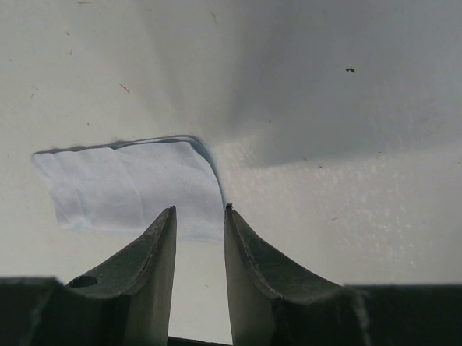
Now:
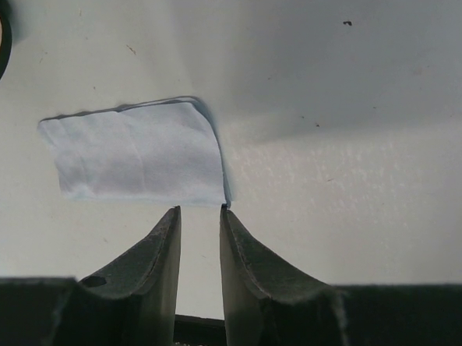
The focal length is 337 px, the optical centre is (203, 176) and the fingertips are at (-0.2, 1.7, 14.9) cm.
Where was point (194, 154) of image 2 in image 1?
[193, 191]
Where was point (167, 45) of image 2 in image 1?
[162, 86]
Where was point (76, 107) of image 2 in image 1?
[71, 142]
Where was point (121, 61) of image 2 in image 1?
[115, 100]
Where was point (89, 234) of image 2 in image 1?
[89, 262]
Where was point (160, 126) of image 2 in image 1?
[158, 164]
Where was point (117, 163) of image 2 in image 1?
[114, 197]
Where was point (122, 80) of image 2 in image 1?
[117, 118]
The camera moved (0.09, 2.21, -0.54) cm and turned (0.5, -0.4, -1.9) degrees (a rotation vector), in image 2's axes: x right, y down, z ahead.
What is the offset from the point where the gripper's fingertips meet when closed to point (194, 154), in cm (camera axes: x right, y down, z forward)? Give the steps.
Match in image 1: (193, 191)
Lens distortion: small
Without the rotation = (193, 191) rotated by (-0.5, 0.4, 1.9) degrees = (195, 194)
Shift in y = 194 - 154 = 40 px
Pixels from centre = 194 - 176 = 18 px
Depth = (focal length * move down - pixels from centre * move ahead) / shift = (337 * 2.21 - 18 * (-0.54)) / 40 = (744.77 - (-9.72)) / 40 = 754.49 / 40 = 18.9 cm
Right of the camera = (x - centre x) * depth / focal length = (194 - 203) * 18.9 / 337 = -0.5 cm
Down from the camera = (y - centre y) * depth / focal length = (154 - 176) * 18.9 / 337 = -1.2 cm
Offset = (right, down, depth) - fingertips = (-0.5, -1.2, 18.9) - (-0.2, 1.7, 14.9) = (-0.3, -2.9, 4.0) cm
Would closing now pinch that exact spot? no
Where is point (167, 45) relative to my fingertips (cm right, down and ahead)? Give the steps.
Match in image 1: (162, 86)
Lens distortion: small
Without the rotation = (162, 86) rotated by (-0.5, 0.4, 1.9) degrees = (167, 88)
Shift in y = 88 - 45 = 43 px
Pixels from centre = 88 - 176 = -88 px
Depth = (focal length * move down - pixels from centre * move ahead) / shift = (337 * 2.21 - (-88) * (-0.54)) / 43 = (744.77 - 47.52) / 43 = 697.25 / 43 = 16.2 cm
Right of the camera = (x - centre x) * depth / focal length = (167 - 203) * 16.2 / 337 = -1.7 cm
Down from the camera = (y - centre y) * depth / focal length = (45 - 176) * 16.2 / 337 = -6.3 cm
Offset = (right, down, depth) - fingertips = (-1.7, -6.3, 16.2) - (-0.2, 1.7, 14.9) = (-1.5, -8.0, 1.3) cm
Would closing now pinch that exact spot? no
